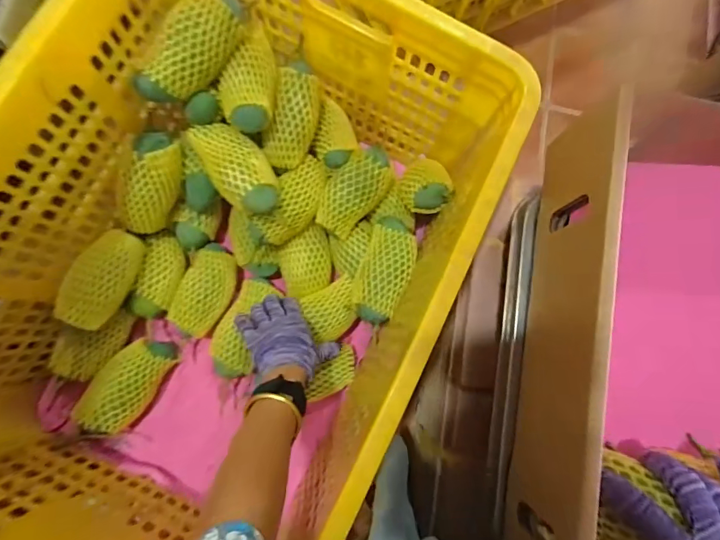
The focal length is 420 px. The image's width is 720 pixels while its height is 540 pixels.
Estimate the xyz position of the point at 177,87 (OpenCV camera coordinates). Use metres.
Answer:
(-0.200, -0.202, 0.481)

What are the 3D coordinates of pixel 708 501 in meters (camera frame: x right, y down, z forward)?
(0.226, 0.150, 0.260)

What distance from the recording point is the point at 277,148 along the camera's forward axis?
532 mm

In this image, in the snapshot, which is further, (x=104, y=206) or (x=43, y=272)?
(x=104, y=206)

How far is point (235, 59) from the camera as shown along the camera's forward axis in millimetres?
494

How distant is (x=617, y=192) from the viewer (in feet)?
0.911

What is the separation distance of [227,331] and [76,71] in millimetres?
326

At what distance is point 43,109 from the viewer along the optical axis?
395 millimetres

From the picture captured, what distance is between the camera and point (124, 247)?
1.810ft

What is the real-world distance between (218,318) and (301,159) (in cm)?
24.3

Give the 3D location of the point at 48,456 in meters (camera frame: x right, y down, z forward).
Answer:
(-0.370, 0.223, 0.528)

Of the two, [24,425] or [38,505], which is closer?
[38,505]

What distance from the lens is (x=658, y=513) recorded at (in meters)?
0.260

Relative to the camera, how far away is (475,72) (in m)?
0.407

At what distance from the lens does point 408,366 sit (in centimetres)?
34.2

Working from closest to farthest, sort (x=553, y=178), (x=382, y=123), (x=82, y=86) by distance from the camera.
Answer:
(x=553, y=178), (x=82, y=86), (x=382, y=123)

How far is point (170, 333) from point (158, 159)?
251mm

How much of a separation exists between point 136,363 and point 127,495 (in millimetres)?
151

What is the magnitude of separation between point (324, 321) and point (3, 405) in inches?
14.47

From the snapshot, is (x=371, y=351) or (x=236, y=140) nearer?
(x=236, y=140)

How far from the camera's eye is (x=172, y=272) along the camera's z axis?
58.8cm

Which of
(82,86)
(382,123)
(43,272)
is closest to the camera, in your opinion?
(82,86)

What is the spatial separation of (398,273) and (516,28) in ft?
1.819
